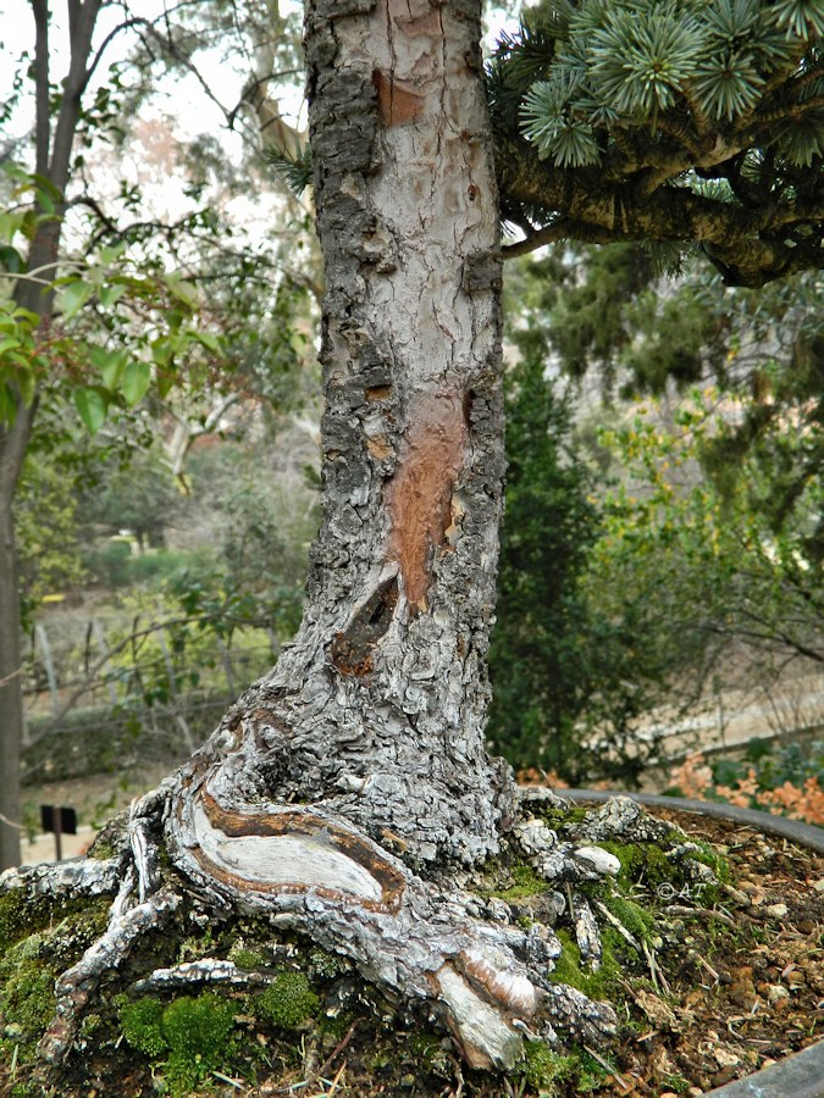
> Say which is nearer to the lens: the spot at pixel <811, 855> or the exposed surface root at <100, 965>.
exposed surface root at <100, 965>
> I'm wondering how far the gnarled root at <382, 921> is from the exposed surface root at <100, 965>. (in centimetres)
16
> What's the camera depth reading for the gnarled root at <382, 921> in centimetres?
66
